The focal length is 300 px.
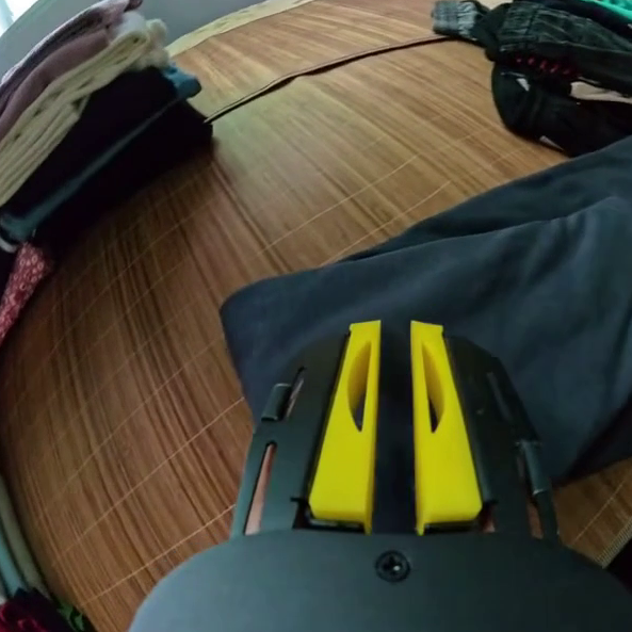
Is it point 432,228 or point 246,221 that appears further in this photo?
point 246,221

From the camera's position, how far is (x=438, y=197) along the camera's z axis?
341 mm

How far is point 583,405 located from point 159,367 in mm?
430

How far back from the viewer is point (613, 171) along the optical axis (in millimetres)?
256

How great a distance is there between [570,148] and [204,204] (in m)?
0.57

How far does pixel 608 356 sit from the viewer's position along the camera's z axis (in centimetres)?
16.7

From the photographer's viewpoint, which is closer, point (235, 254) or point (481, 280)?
point (481, 280)

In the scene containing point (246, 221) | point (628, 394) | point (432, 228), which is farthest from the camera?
point (246, 221)

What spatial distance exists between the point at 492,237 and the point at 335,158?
264 mm

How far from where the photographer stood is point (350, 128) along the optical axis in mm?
424

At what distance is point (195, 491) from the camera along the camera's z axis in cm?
27.7

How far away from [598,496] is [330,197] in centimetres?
45.9

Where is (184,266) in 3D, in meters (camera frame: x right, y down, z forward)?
(-0.175, -0.064, 0.387)

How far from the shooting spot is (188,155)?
483mm

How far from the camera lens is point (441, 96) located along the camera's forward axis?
1.394 ft

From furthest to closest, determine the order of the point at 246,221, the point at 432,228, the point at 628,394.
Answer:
the point at 246,221
the point at 432,228
the point at 628,394

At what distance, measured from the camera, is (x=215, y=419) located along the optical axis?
299 millimetres

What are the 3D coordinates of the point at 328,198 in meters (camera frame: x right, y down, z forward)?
(0.012, -0.150, 0.376)

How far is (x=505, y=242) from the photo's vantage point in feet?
0.74

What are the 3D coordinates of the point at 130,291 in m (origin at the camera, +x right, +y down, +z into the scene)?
(-0.267, -0.037, 0.399)

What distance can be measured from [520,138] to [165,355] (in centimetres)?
59.0

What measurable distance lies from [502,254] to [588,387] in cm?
13.7

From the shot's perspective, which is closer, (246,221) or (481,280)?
(481,280)
